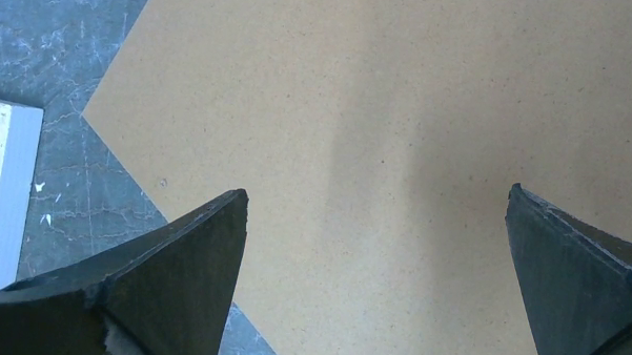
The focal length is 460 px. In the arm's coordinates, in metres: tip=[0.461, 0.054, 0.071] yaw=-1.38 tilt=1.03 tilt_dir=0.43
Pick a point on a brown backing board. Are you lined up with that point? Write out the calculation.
Brown backing board: at (400, 51)
Spot straight below the gripper: (426, 197)
Offset right in the image ~ -0.012 m
Offset up in the image ~ 0.068 m
Image right, in the arm's axes = (cos(yaw), sin(yaw)) = (cos(-1.38), sin(-1.38)) = (0.190, -0.982)
Image up, in the arm's axes = (-sin(yaw), cos(yaw)) = (0.982, 0.190)
Move = offset right * image right + offset up * image up = -0.012 * (0.190, -0.982) + 0.068 * (0.982, 0.190) = (0.064, 0.025) m
Goal = tip + move = (0.461, 0.054) + (0.064, 0.025) = (0.525, 0.079) m
Length of the move = sqrt(0.064**2 + 0.025**2) = 0.069 m
Lined up (within 0.02 m)? 0.069 >= 0.02, so no
